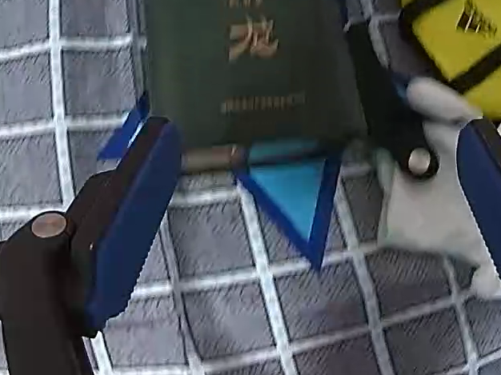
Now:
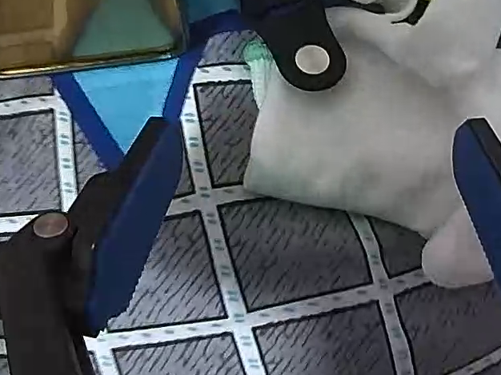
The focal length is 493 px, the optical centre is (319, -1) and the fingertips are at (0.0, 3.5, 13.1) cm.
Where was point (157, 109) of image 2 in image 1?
[314, 195]
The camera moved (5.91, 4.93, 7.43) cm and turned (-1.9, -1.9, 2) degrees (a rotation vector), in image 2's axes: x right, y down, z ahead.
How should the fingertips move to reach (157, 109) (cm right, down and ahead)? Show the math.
In image 1: (314, 195)
Lens distortion: large, but it mostly cancels out here
Without the rotation = (314, 195) rotated by (1.9, 1.9, -2) degrees = (337, 176)
Parallax in x = 337 - 157 = 180 px
Pixels from centre = 337 - 319 = 18 px
Depth = (focal length × move right - pixels from centre × move ahead) / parallax = (493 × 5.91 - 18 × 7.43) / 180 = (2913.63 - 133.74) / 180 = 2779.89 / 180 = 15.4 cm
Right of the camera ≈ -5.4 cm
Down from the camera ≈ 3.6 cm
From the fingertips = (right, down, depth) - fingertips = (-5.4, 3.6, 15.4) - (0.0, 3.5, 13.1) = (-5.4, 0.1, 2.3) cm
Between the fingers? no
